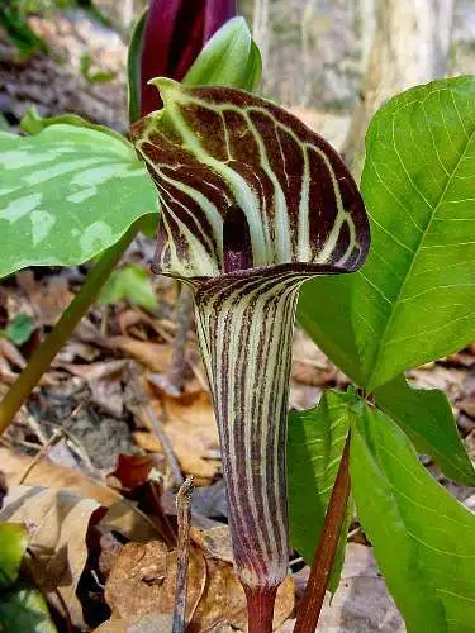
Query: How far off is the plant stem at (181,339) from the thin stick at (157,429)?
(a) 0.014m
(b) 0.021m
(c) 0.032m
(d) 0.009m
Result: (c)
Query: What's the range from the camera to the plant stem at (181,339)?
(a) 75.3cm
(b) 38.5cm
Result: (b)
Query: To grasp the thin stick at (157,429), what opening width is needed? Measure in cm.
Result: 0.3cm
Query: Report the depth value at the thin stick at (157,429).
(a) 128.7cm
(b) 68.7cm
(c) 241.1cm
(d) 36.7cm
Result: (d)
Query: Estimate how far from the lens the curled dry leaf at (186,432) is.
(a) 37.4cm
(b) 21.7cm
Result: (a)
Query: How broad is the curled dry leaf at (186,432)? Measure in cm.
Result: 2.8cm
